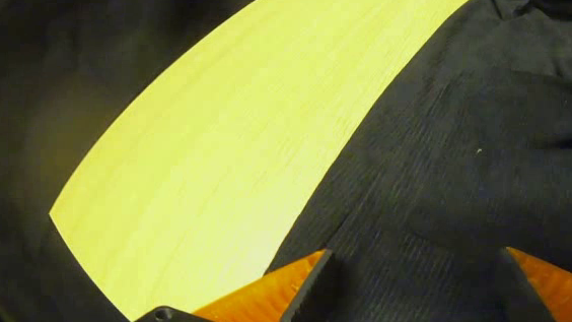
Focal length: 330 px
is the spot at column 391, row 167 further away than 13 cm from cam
yes
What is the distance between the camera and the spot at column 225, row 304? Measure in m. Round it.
The spot at column 225, row 304 sits about 0.11 m away.
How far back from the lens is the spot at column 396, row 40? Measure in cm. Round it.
That's 25 cm.
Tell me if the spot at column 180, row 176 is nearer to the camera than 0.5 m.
yes
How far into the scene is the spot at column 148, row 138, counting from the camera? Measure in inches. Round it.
11 in or so.
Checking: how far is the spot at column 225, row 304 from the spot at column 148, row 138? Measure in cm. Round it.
I get 22 cm.
